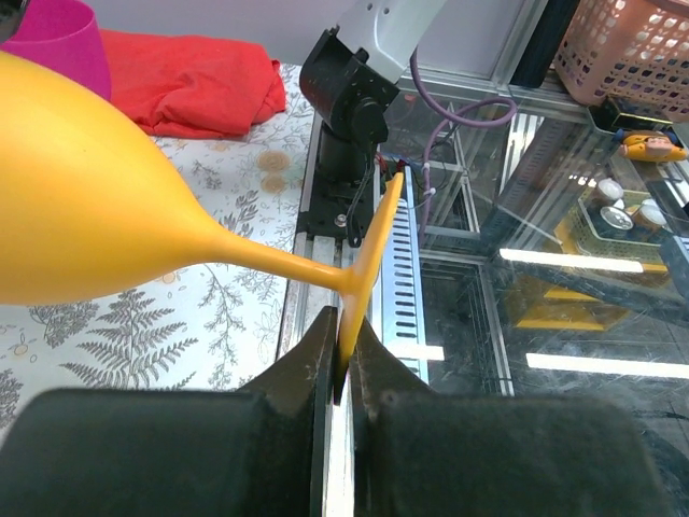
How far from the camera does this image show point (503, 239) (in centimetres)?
47.8

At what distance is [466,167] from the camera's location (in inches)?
21.74

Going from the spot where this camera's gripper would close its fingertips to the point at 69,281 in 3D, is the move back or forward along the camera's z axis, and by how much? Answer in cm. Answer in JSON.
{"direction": "back", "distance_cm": 3.0}

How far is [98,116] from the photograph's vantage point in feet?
0.378

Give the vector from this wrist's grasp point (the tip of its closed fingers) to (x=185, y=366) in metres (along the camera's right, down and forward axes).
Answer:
(-0.126, 0.064, 0.187)

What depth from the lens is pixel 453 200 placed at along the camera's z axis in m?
0.507

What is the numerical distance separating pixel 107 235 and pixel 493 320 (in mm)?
365

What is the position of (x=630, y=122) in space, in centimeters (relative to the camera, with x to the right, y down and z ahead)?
(43.8, -21.9, 63.8)

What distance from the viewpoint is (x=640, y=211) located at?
21.58 inches

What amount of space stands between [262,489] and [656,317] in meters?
0.524

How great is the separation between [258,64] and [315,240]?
12.06 inches

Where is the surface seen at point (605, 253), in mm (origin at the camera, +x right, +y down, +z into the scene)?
(305, -13, 489)

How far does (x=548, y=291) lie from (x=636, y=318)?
9.6 cm

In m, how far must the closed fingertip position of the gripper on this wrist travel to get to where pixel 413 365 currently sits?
0.236

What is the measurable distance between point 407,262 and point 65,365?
0.315 meters

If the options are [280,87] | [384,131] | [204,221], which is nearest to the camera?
[204,221]

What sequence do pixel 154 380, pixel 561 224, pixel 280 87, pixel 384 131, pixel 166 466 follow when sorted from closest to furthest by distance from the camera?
pixel 166 466, pixel 154 380, pixel 384 131, pixel 561 224, pixel 280 87

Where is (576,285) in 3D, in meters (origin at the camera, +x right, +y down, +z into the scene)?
(0.249, 0.023, 0.451)

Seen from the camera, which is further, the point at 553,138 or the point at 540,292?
the point at 553,138

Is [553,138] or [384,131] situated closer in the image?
[384,131]

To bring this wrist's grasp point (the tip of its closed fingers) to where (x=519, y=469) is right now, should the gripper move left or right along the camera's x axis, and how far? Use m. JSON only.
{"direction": "right", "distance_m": 0.017}

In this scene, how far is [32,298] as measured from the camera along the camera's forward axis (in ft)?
0.395

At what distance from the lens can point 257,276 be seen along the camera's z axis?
400 mm

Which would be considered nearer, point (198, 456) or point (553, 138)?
point (198, 456)

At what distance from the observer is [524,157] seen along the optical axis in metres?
0.587

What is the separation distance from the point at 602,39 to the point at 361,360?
748 mm

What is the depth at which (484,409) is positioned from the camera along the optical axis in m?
0.034
